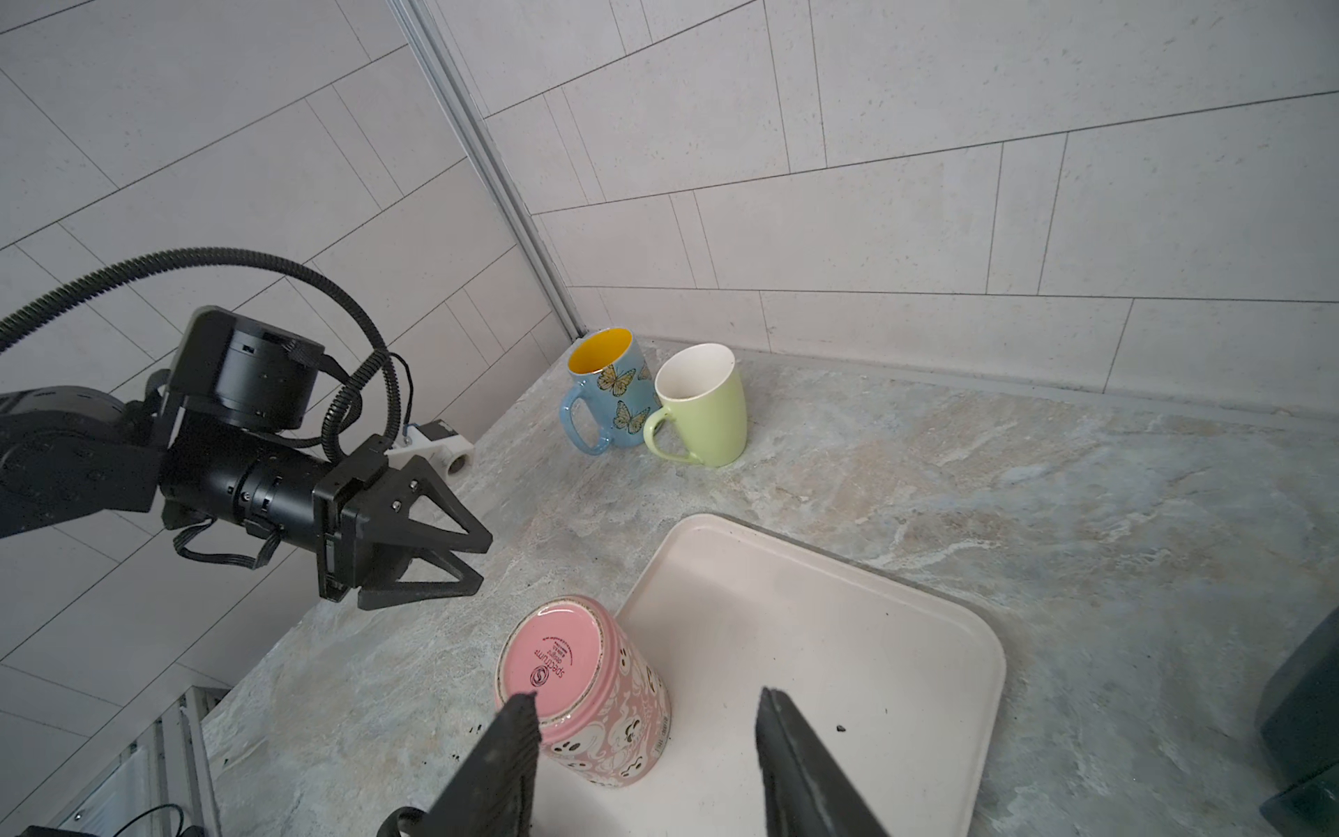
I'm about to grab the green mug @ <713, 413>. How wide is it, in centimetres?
8.7 cm
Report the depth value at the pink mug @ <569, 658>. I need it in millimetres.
294 mm
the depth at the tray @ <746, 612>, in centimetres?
39.1 cm
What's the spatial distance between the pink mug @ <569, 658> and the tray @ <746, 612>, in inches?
6.5 in
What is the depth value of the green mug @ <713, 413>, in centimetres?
45.5 cm
